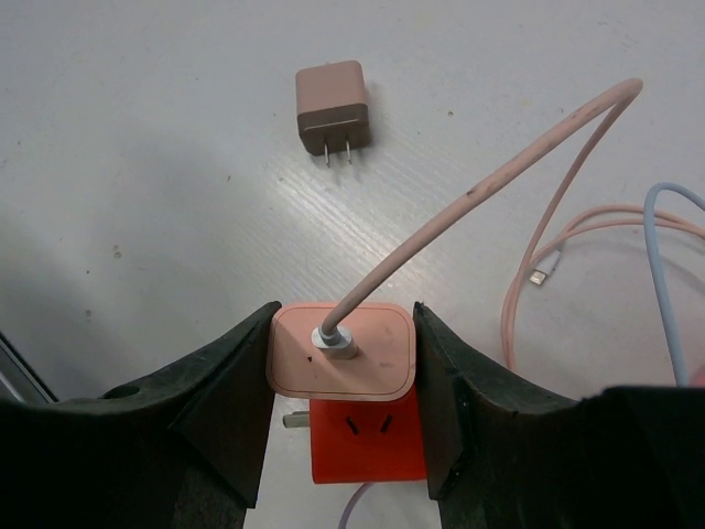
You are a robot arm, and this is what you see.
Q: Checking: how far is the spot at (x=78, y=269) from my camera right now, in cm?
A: Roughly 26.9 cm.
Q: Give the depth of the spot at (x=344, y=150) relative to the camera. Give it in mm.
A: It's roughly 264 mm from the lens.
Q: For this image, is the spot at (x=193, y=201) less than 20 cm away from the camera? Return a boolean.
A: false
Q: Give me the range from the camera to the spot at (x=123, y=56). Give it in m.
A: The depth is 0.305 m.
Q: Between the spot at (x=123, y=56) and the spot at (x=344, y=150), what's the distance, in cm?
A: 18.2 cm or so.
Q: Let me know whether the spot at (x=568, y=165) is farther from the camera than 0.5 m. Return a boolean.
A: false
